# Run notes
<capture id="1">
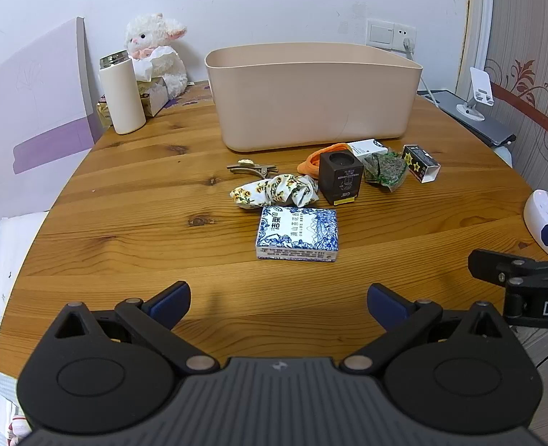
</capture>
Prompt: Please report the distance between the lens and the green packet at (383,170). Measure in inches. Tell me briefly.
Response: Estimated at 10.2 in.

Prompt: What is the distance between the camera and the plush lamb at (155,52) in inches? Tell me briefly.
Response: About 18.1 in from the camera.

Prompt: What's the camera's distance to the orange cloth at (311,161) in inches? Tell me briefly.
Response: 11.2 in from the camera.

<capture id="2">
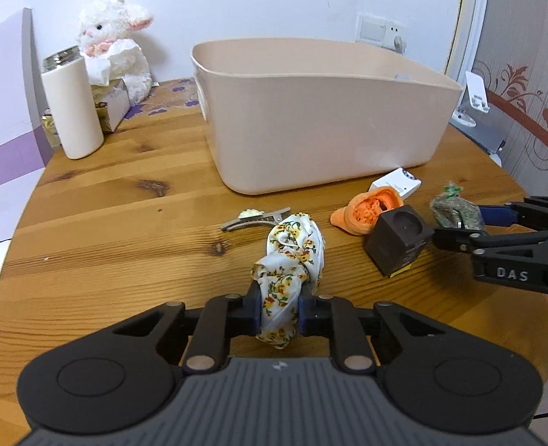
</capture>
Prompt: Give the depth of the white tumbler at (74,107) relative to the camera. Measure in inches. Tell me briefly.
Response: That's 9.7 in.

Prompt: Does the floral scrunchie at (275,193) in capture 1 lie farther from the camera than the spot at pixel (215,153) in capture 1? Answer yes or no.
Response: no

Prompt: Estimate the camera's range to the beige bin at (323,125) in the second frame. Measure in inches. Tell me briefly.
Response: Roughly 7.8 in.

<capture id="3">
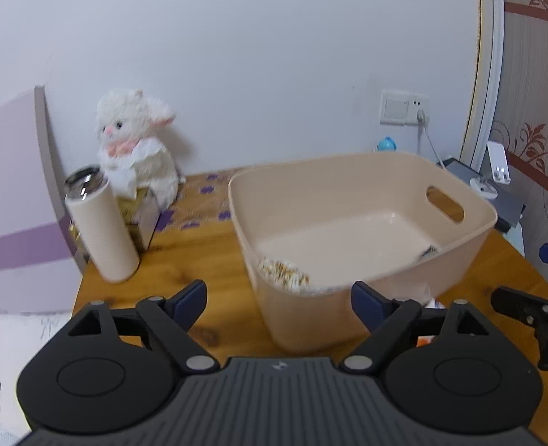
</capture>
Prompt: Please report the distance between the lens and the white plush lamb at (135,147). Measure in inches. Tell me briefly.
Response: Somewhere near 15.5 in.

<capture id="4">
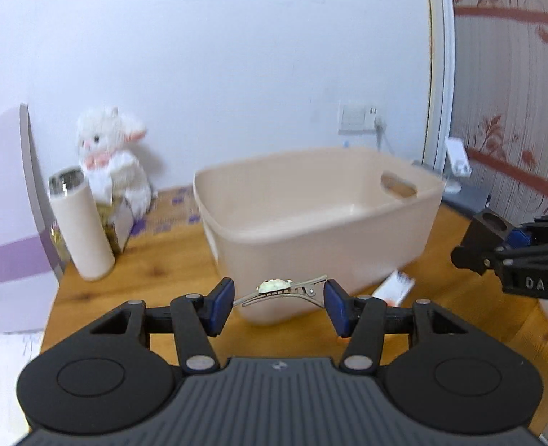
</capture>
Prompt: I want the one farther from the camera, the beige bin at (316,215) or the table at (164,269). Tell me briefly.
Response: The farther one is the beige bin.

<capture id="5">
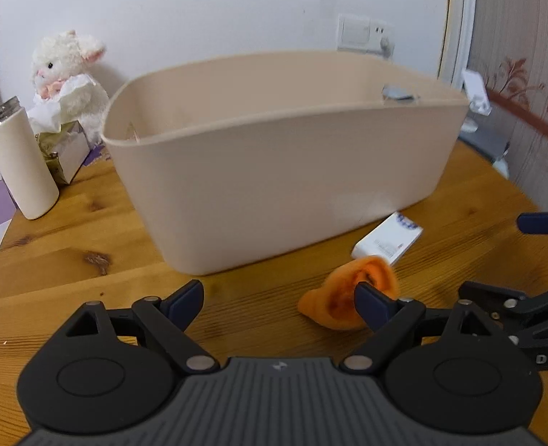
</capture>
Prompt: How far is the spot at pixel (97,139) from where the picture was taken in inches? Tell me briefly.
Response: Around 14.3 in.

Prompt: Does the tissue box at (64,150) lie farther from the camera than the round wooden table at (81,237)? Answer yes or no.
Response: yes

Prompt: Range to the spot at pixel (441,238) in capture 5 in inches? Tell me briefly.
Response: That's 8.4 in.

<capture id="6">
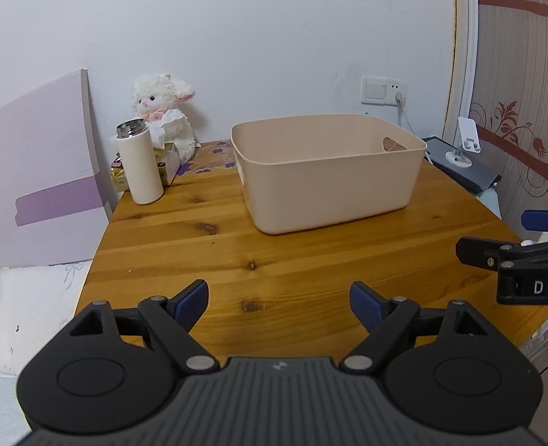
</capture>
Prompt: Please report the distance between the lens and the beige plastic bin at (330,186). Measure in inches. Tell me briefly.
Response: 13.3 in or so.

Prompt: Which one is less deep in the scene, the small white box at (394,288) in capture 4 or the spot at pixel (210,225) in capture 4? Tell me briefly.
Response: The closer one is the spot at pixel (210,225) in capture 4.

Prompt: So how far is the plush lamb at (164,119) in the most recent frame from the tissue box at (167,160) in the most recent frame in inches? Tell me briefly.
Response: About 4.2 in apart.

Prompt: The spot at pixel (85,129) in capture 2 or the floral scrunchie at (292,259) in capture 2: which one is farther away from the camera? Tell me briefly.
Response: The spot at pixel (85,129) in capture 2 is deeper.

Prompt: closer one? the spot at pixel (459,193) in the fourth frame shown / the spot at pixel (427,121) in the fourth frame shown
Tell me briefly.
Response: The spot at pixel (459,193) in the fourth frame shown is nearer.

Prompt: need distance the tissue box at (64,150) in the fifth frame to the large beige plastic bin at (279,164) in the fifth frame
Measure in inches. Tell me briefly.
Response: They're about 13.3 in apart.

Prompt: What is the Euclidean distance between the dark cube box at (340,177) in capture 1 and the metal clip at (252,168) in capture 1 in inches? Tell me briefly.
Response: 4.0 in or so.

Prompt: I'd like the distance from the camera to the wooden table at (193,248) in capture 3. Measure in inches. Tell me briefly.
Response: Around 15.1 in.

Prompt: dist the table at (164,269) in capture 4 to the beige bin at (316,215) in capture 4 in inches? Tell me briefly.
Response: About 10.1 in, straight-line.

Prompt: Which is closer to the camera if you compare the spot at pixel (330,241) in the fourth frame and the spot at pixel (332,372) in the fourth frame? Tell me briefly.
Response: It looks like the spot at pixel (332,372) in the fourth frame is nearer.

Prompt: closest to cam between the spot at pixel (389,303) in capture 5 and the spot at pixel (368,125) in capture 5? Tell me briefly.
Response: The spot at pixel (389,303) in capture 5, it seems.

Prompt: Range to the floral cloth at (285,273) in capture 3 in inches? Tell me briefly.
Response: 12.5 in, roughly.

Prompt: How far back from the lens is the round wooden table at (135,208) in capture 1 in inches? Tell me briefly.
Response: About 10.7 in.

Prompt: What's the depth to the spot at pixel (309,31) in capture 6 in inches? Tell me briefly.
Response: 22.9 in, roughly.

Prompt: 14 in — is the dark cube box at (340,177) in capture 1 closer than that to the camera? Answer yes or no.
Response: yes

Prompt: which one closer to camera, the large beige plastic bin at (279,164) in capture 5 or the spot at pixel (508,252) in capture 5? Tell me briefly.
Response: Looks like the large beige plastic bin at (279,164) in capture 5.

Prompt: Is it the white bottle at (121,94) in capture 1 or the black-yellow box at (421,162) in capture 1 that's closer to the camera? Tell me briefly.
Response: It's the black-yellow box.

